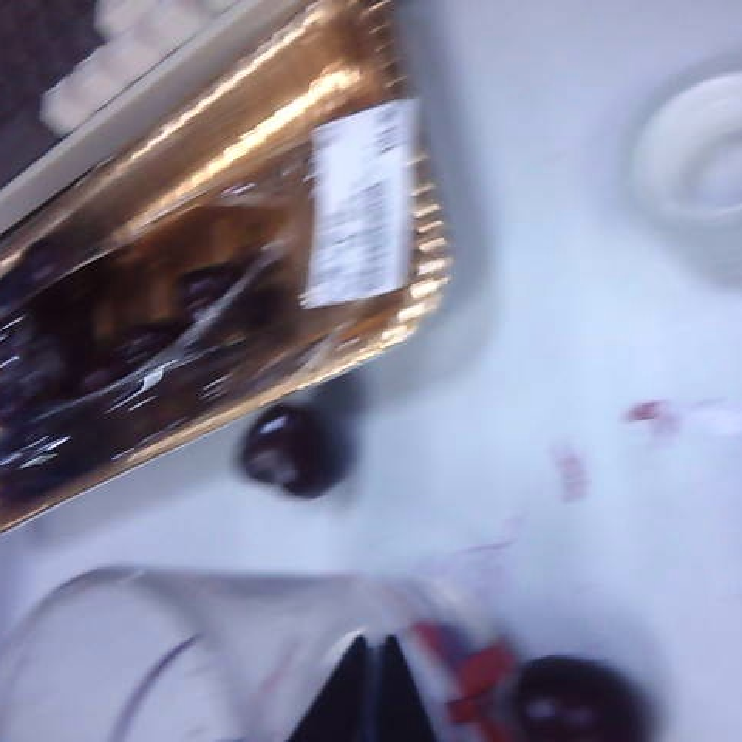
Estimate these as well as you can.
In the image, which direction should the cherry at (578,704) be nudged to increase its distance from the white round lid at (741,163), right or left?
Left
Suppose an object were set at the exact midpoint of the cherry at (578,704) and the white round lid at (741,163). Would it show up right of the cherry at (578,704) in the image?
Yes
